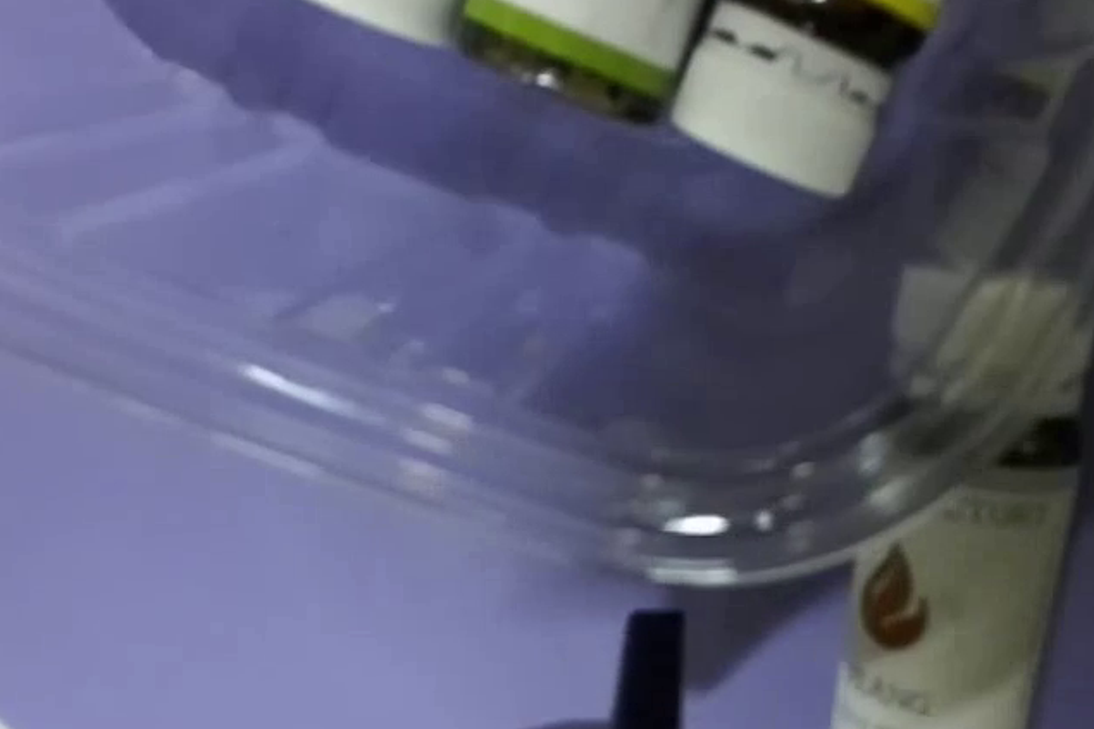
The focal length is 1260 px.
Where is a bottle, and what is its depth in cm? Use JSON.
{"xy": [936, 700], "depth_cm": 16.0}
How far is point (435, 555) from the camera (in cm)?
17.9
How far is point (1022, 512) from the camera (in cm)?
15.5
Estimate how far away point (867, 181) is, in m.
0.158
